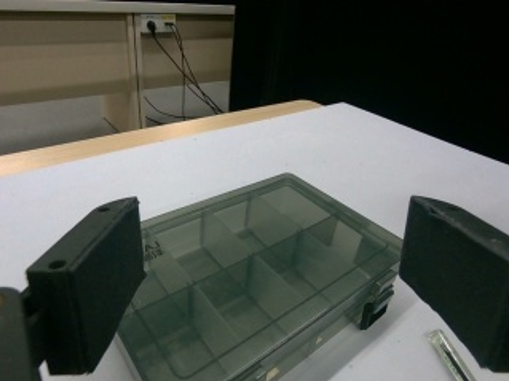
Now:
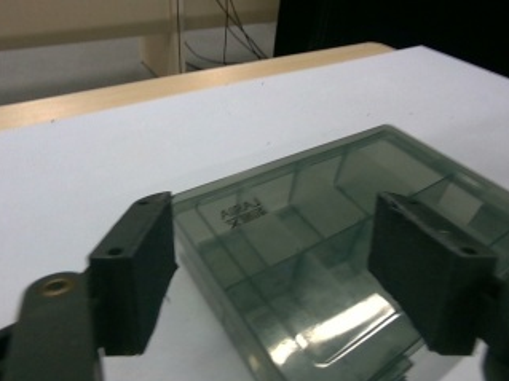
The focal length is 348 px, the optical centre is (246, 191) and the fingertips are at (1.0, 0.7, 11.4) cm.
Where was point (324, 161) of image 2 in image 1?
[231, 206]
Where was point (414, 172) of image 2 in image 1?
[308, 212]
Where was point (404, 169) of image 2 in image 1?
[301, 210]
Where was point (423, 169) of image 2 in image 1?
[316, 209]
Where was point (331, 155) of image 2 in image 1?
[237, 201]
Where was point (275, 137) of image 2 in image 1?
[198, 188]
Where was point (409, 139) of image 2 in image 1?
[306, 185]
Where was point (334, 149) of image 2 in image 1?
[240, 195]
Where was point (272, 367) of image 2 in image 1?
out of view
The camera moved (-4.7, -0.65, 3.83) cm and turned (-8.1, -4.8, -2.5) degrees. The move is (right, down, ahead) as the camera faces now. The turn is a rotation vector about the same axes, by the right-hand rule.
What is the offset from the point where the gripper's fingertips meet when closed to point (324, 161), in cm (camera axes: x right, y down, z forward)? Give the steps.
In image 1: (231, 206)
Lens distortion: small
Without the rotation = (231, 206) rotated by (8.1, 4.8, 2.5) degrees = (261, 157)
Parallax in x = 261 - 324 = -63 px
Pixels from centre = 261 - 246 = 15 px
Depth = (focal length * move right - pixels from centre * move ahead) / parallax = (348 * (-4.7) - 15 * 3.83) / (-63) = (-1635.6 - 57.45) / (-63) = -1693.05 / (-63) = 26.9 cm
Right of the camera = (x - centre x) * depth / focal length = (324 - 246) * 26.9 / 348 = 6.0 cm
Down from the camera = (y - centre y) * depth / focal length = (161 - 191) * 26.9 / 348 = -2.3 cm
Offset = (right, down, depth) - fingertips = (6.0, -2.3, 26.9) - (1.0, 0.7, 11.4) = (5.0, -3.0, 15.5) cm
Would the fingertips close on that exact spot? no
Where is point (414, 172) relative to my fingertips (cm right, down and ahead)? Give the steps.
In image 1: (308, 212)
Lens distortion: small
Without the rotation = (308, 212) rotated by (8.1, 4.8, 2.5) degrees = (339, 166)
Parallax in x = 339 - 414 = -75 px
Pixels from centre = 339 - 246 = 93 px
Depth = (focal length * move right - pixels from centre * move ahead) / parallax = (348 * (-4.7) - 93 * 3.83) / (-75) = (-1635.6 - 356.19) / (-75) = -1991.79 / (-75) = 26.6 cm
Right of the camera = (x - centre x) * depth / focal length = (414 - 246) * 26.6 / 348 = 12.8 cm
Down from the camera = (y - centre y) * depth / focal length = (172 - 191) * 26.6 / 348 = -1.5 cm
Offset = (right, down, depth) - fingertips = (12.8, -1.5, 26.6) - (1.0, 0.7, 11.4) = (11.8, -2.2, 15.2) cm
Would the fingertips close on that exact spot? no
